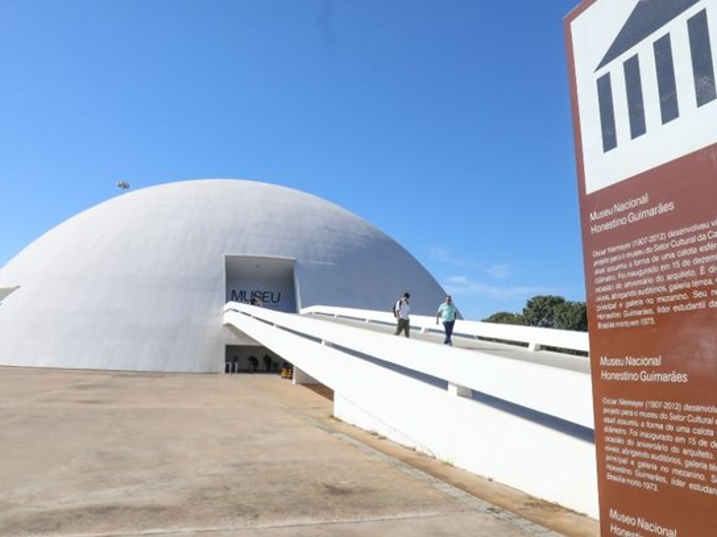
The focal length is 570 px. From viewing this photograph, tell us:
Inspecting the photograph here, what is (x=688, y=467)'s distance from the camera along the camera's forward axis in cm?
257

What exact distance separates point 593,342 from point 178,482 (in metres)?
5.16

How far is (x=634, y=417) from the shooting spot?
290cm

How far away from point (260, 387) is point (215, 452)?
11.6 meters

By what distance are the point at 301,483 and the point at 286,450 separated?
208 cm

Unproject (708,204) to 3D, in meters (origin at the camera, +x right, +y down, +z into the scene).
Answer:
(1.57, -0.29, 2.56)

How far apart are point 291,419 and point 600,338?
964 centimetres

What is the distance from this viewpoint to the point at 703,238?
8.47ft

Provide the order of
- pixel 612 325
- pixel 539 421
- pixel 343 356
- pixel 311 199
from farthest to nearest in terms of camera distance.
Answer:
pixel 311 199
pixel 343 356
pixel 539 421
pixel 612 325

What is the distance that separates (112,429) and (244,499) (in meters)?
5.63

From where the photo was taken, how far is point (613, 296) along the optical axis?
10.2 ft

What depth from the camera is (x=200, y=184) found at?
120 ft

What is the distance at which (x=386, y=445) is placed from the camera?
8.97 meters

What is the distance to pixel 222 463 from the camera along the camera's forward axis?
7.56m

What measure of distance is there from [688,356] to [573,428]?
5580 millimetres

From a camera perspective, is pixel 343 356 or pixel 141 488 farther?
pixel 343 356

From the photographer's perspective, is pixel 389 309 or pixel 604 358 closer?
pixel 604 358

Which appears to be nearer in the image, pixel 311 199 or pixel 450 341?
pixel 450 341

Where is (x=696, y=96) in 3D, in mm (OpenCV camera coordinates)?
(1577, -802, 2661)

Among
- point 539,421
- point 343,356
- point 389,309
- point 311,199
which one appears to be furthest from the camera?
point 311,199

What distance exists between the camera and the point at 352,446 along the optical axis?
881cm

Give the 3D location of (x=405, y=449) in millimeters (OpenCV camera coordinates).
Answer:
(707, 2742, 8645)

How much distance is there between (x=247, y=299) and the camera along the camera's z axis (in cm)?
3126
